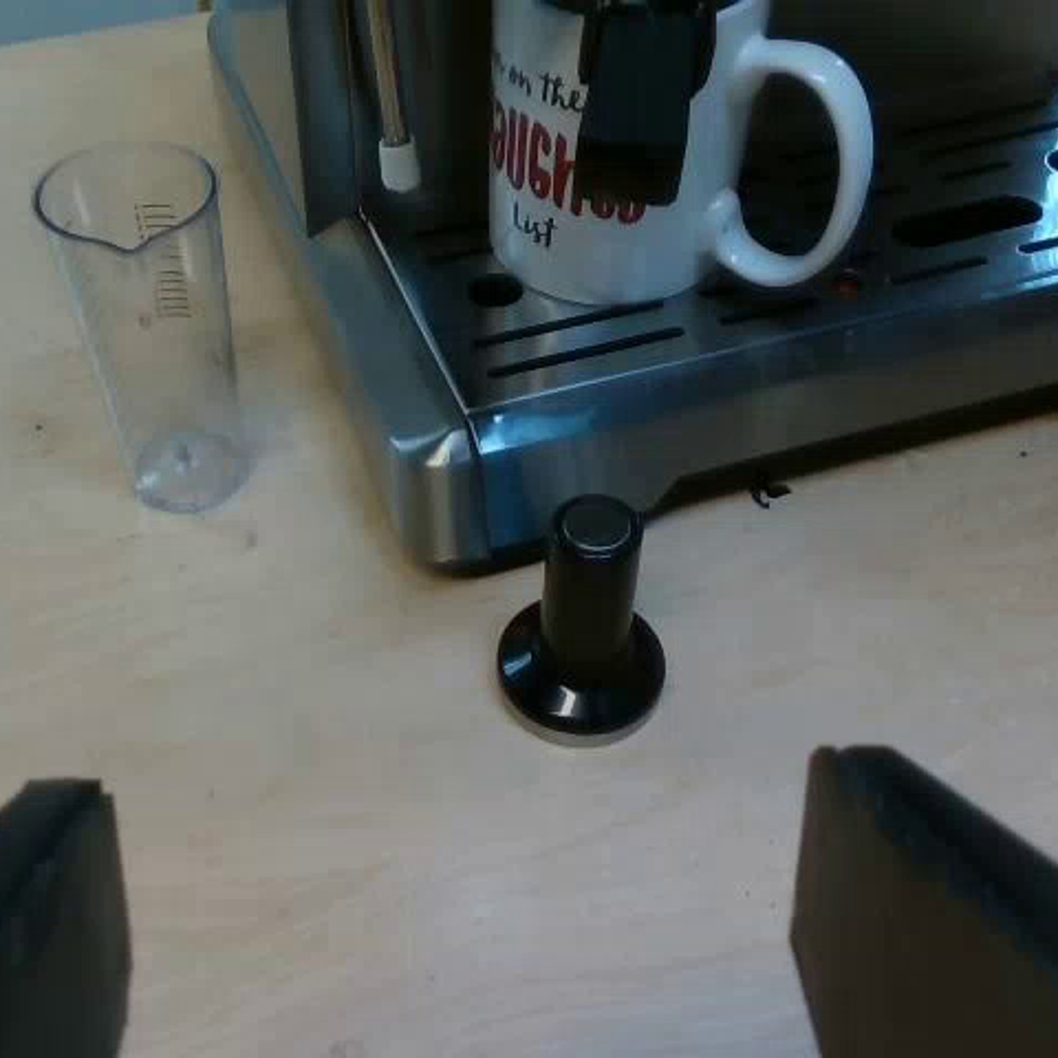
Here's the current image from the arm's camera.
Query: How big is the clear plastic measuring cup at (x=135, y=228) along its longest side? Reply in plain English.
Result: The physical length of the clear plastic measuring cup at (x=135, y=228) comes to roughly 11.8cm.
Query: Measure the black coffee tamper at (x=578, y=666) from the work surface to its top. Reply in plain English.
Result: The black coffee tamper at (x=578, y=666) stands 7.0cm high.
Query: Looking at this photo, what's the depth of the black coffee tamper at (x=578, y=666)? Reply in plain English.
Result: The black coffee tamper at (x=578, y=666) sits 37.8cm from the camera.
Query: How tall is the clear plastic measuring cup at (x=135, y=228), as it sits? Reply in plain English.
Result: As it sits, the clear plastic measuring cup at (x=135, y=228) is 11.2cm tall.
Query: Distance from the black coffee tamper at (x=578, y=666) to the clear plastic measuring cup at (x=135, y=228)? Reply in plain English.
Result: Taking depth into account, the clear plastic measuring cup at (x=135, y=228) and the black coffee tamper at (x=578, y=666) are 18.9cm apart.
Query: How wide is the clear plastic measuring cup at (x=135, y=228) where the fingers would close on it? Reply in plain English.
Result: The physical width of the clear plastic measuring cup at (x=135, y=228) comes out to 4.3cm.
